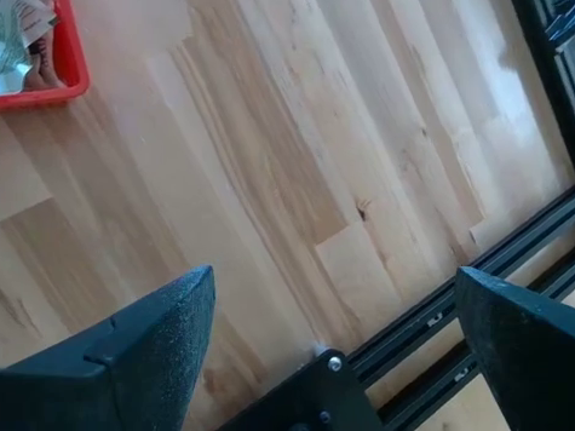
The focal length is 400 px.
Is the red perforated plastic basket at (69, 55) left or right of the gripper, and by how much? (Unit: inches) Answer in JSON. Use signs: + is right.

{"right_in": -5.6}

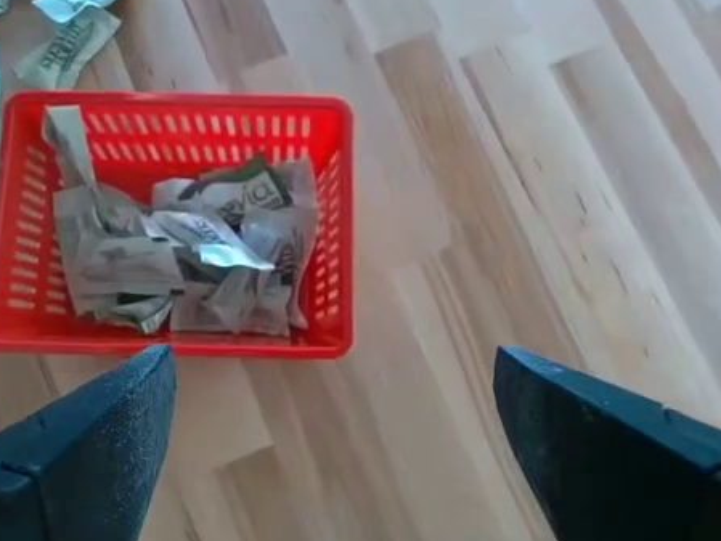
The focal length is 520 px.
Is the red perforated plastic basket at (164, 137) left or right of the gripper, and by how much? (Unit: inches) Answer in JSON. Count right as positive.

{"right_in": -2.9}

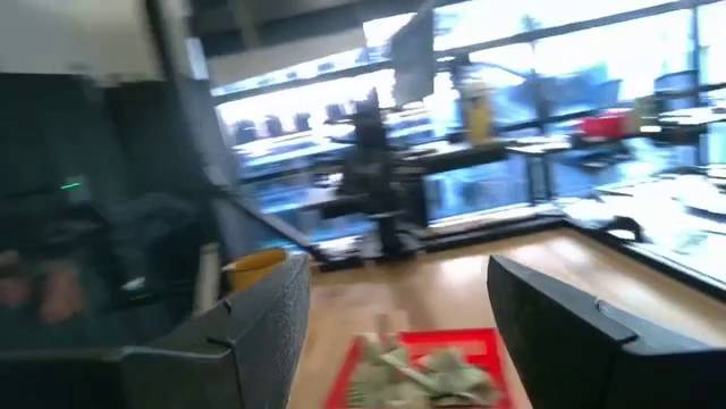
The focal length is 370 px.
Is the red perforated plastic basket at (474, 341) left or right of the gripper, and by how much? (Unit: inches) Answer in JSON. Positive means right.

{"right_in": 3.7}

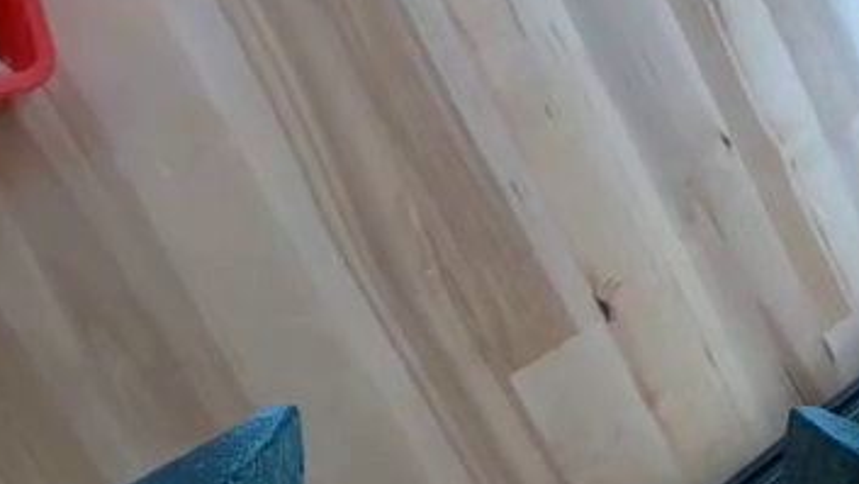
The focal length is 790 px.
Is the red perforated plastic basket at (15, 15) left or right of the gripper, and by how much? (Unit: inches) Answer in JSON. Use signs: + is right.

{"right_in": -5.7}

